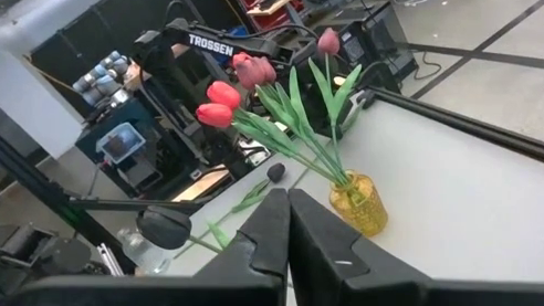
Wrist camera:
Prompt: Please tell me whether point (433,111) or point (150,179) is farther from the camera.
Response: point (150,179)

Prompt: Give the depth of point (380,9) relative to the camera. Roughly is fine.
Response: 2302 mm

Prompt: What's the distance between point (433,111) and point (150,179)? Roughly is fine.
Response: 2721 mm

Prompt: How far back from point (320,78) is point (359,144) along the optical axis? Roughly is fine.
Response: 195 mm

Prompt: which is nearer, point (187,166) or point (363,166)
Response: point (363,166)

